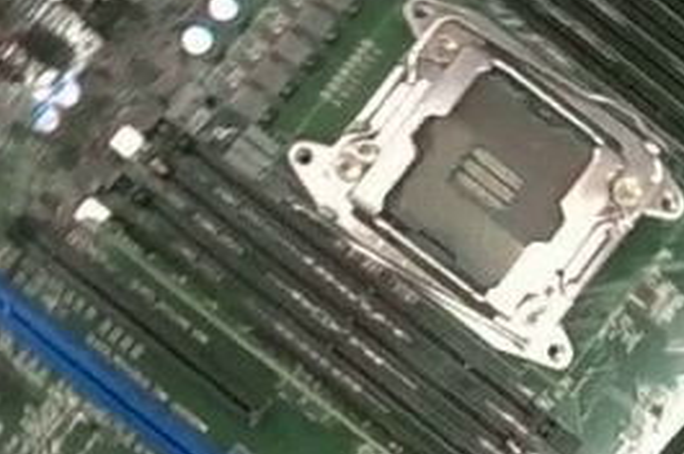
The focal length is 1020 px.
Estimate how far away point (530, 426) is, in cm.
29.2
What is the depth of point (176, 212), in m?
0.298
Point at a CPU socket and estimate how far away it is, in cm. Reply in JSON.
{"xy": [491, 181], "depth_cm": 30.2}
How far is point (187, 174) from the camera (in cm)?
29.7
